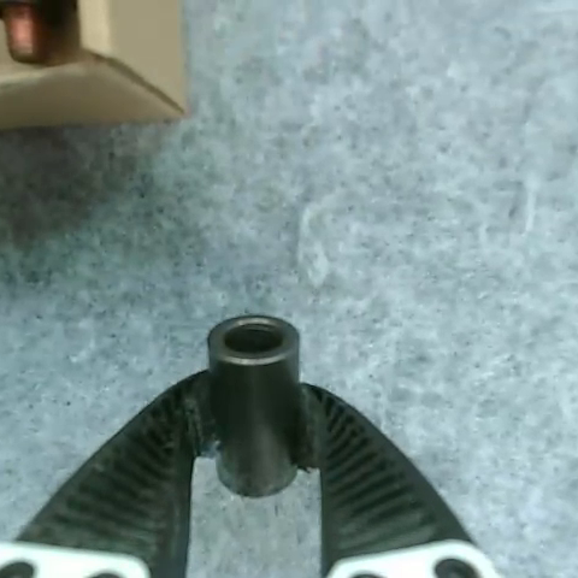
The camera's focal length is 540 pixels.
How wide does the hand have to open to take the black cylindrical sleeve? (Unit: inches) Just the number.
0.8
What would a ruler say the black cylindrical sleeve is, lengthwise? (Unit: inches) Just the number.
1.6
